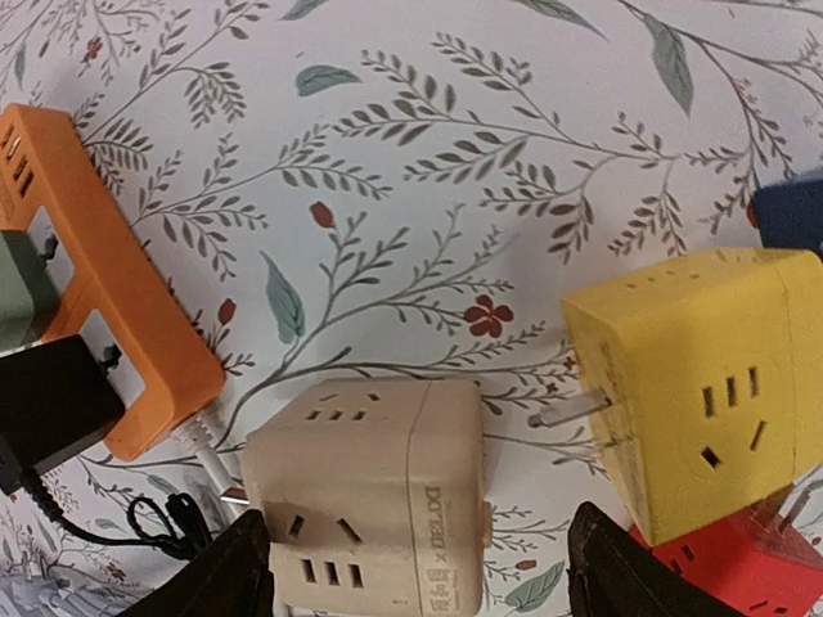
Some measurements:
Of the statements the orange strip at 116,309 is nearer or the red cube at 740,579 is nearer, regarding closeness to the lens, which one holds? The red cube is nearer
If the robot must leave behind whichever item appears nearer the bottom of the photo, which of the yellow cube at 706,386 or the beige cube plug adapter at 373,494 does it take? The yellow cube
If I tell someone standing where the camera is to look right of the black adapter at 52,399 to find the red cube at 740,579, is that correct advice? Yes
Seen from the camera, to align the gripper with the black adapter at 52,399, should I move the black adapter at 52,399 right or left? Right
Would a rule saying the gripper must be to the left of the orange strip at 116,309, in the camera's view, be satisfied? No
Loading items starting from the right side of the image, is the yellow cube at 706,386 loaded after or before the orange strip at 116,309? Before
